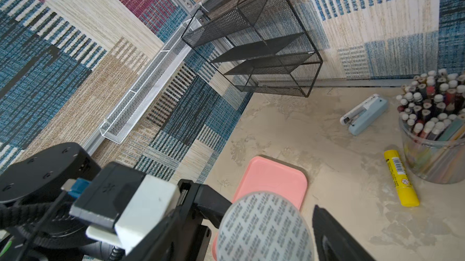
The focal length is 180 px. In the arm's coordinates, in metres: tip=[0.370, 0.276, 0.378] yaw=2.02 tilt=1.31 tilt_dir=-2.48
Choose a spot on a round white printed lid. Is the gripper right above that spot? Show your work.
Round white printed lid: at (270, 253)
Where the gripper would land: (259, 226)
Gap right in the picture ≈ 0.003 m
Gap up in the picture ≈ -0.012 m
Picture right, in the arm's axes = (cos(yaw), sin(yaw)) = (cos(2.02), sin(2.02)) = (-0.434, 0.901)
Picture up, in the arm's axes = (-sin(yaw), cos(yaw)) = (-0.901, -0.434)
Move = gap right × picture right + gap up × picture up = 0.003 × (-0.434, 0.901) + (-0.012) × (-0.901, -0.434) = (0.010, 0.008) m
Target = tip + move = (0.370, 0.276) + (0.010, 0.008) = (0.380, 0.284) m
Length of the move = √(0.010² + 0.008²) = 0.013 m
Lined up (within 0.02 m)? 0.013 < 0.02, so yes
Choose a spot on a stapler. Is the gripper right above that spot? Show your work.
Stapler: at (366, 112)
Where the gripper would land: (259, 226)
Gap right in the picture ≈ 0.113 m
Gap up in the picture ≈ 0.287 m
Picture right, in the arm's axes = (cos(yaw), sin(yaw)) = (cos(2.02), sin(2.02)) = (-0.434, 0.901)
Picture up, in the arm's axes = (-sin(yaw), cos(yaw)) = (-0.901, -0.434)
Move = gap right × picture right + gap up × picture up = 0.113 × (-0.434, 0.901) + 0.287 × (-0.901, -0.434) = (-0.308, -0.023) m
Target = tip + move = (0.370, 0.276) + (-0.308, -0.023) = (0.062, 0.253) m
Length of the move = √((-0.308)² + (-0.023)²) = 0.309 m
Lined up (within 0.02 m)? 0.309 ≥ 0.02, so no
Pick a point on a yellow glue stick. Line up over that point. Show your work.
Yellow glue stick: at (407, 197)
Where the gripper would land: (259, 226)
Gap right in the picture ≈ 0.100 m
Gap up in the picture ≈ 0.103 m
Picture right, in the arm's axes = (cos(yaw), sin(yaw)) = (cos(2.02), sin(2.02)) = (-0.434, 0.901)
Picture up, in the arm's axes = (-sin(yaw), cos(yaw)) = (-0.901, -0.434)
Move = gap right × picture right + gap up × picture up = 0.100 × (-0.434, 0.901) + 0.103 × (-0.901, -0.434) = (-0.136, 0.045) m
Target = tip + move = (0.370, 0.276) + (-0.136, 0.045) = (0.234, 0.321) m
Length of the move = √((-0.136)² + 0.045²) = 0.143 m
Lined up before moving (within 0.02 m)? 0.143 ≥ 0.02, so no
